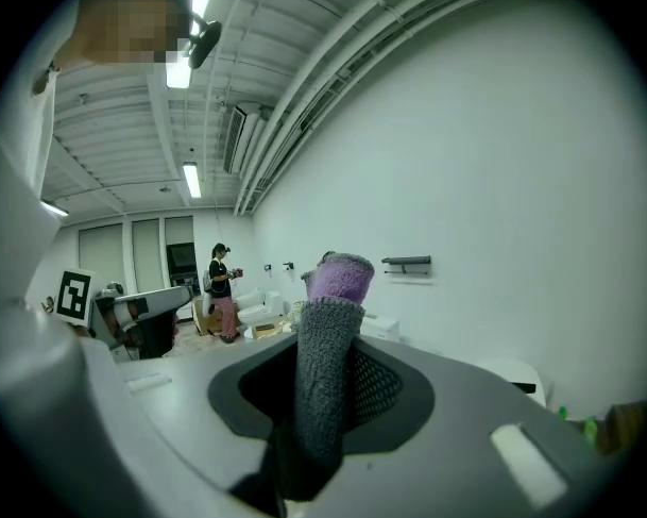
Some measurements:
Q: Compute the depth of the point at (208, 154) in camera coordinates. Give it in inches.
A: Around 76.9in
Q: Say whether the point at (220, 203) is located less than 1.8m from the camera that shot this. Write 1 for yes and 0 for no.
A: 0
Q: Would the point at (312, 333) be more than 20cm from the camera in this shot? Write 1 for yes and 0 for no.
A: 0
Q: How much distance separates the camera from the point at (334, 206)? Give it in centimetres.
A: Around 149.5cm
